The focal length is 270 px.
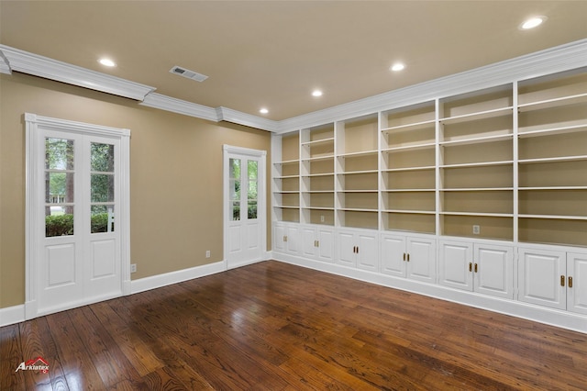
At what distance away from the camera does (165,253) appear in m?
4.38

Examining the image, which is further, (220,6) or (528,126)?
(528,126)

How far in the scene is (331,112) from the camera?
4.99m

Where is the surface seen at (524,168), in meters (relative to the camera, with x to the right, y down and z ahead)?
(2.86, -0.34, 3.38)

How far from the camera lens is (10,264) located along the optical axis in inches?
121

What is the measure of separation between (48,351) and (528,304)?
197 inches

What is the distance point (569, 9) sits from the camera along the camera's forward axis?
229 cm

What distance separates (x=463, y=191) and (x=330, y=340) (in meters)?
2.79

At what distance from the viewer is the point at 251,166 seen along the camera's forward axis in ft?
18.8

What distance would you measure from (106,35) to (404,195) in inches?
169

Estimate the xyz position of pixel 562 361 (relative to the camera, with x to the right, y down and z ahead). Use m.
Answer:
(2.31, 1.42, 2.35)

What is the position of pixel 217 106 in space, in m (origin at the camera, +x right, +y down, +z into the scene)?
(-1.34, -1.57, 4.85)

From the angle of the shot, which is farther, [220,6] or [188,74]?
[188,74]

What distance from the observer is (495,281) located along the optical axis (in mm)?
3355

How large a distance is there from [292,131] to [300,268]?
282 cm

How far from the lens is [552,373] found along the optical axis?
2.20 meters

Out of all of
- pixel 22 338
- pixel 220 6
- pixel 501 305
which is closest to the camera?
pixel 220 6

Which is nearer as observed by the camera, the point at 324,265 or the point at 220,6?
the point at 220,6

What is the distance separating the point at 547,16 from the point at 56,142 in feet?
17.5

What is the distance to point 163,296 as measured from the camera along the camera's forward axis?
389 centimetres

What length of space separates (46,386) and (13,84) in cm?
317

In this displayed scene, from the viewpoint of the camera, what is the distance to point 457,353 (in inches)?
96.7

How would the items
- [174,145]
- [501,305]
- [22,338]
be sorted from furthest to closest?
[174,145], [501,305], [22,338]
